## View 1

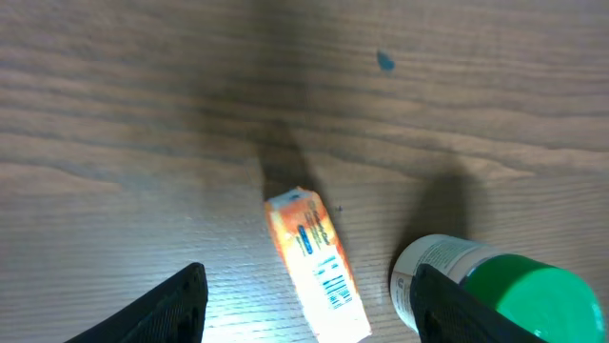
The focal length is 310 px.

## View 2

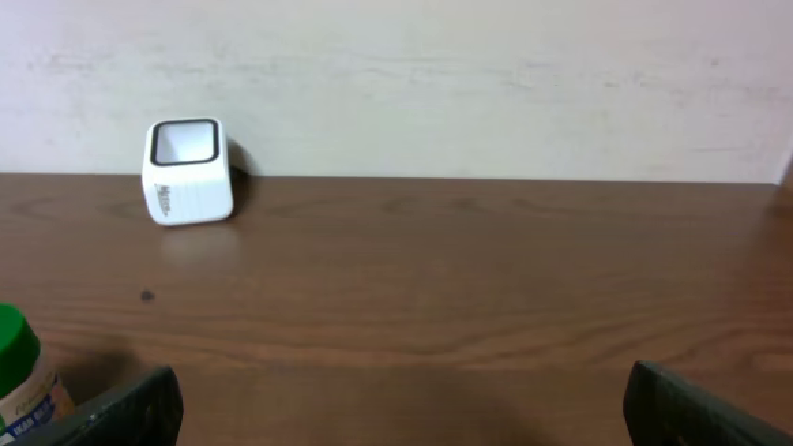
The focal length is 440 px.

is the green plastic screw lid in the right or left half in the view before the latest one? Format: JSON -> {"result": "right"}
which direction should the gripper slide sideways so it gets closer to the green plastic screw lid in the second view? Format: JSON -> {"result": "left"}
